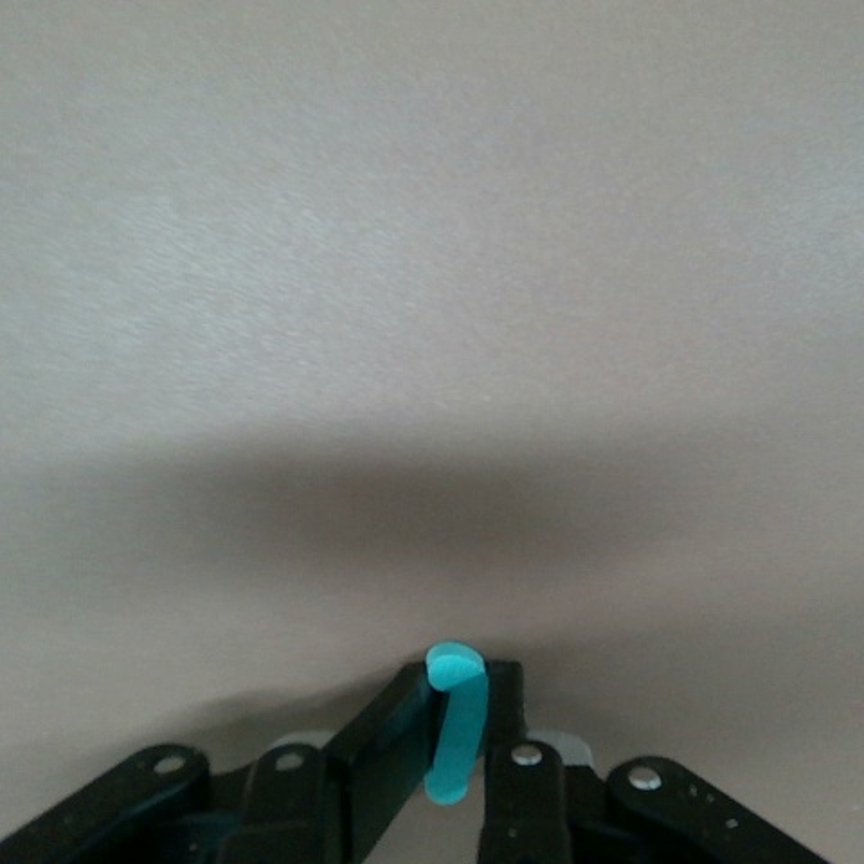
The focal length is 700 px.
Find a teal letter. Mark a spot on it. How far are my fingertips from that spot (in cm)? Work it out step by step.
Where the fingertips would meet: pixel (451, 703), depth ≈ 16.4 cm
Teal letter: pixel (454, 720), depth ≈ 14.8 cm
Ahead = object depth − fingertip depth = 14.8 − 16.4 = -1.6 cm
Right of the fingertips ≈ 0.2 cm
Down from the fingertips ≈ -0.2 cm
Distance = √(ahead² + right² + down²) = √((-1.6)² + 0.2² + (-0.2)²) = 1.6 cm
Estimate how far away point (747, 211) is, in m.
0.163
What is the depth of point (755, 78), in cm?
16.1
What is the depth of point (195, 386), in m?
0.142
